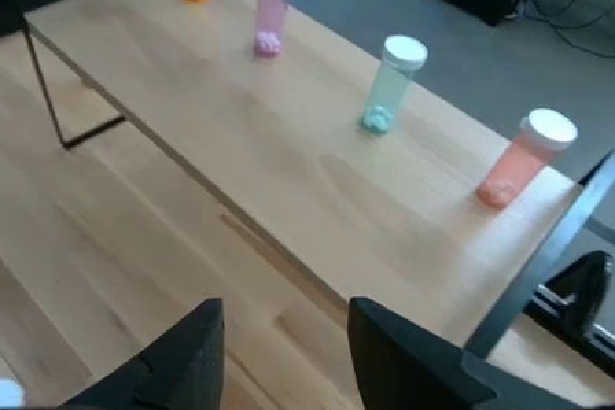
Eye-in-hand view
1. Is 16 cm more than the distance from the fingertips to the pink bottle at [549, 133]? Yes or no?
no
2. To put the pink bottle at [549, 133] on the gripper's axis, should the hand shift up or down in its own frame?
up
